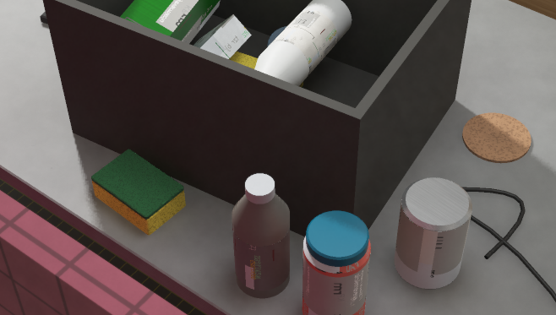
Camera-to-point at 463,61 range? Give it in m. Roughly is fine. about 1.35 metres
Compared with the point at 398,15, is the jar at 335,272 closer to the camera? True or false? true
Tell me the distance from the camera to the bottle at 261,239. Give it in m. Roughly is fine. about 1.01 metres
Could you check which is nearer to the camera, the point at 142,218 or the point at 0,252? the point at 0,252
